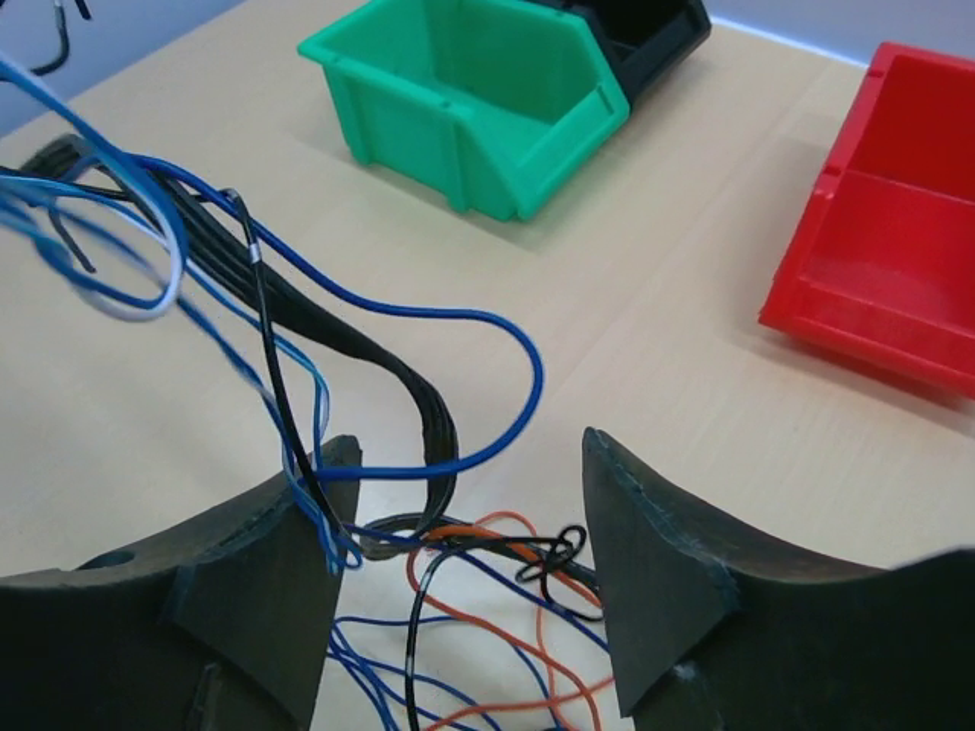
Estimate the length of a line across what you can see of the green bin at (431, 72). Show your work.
True span ≈ 17.4 cm
Edges: (357, 159), (590, 35)
Span in pixels = sqrt((590 - 357)^2 + (159 - 35)^2) = 264 px
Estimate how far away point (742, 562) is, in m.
0.070
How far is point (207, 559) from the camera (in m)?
0.073
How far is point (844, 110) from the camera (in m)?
0.428
